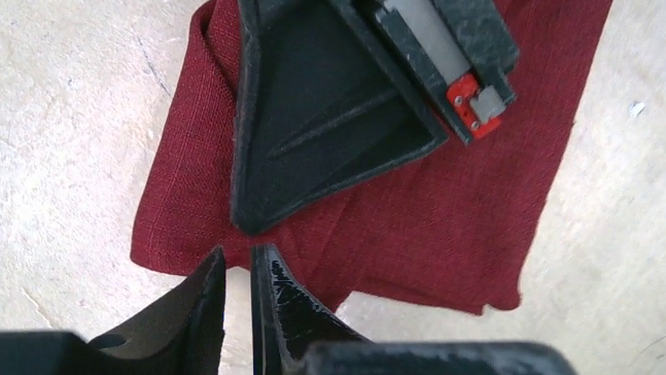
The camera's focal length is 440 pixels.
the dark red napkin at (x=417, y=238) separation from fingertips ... 3.3 inches
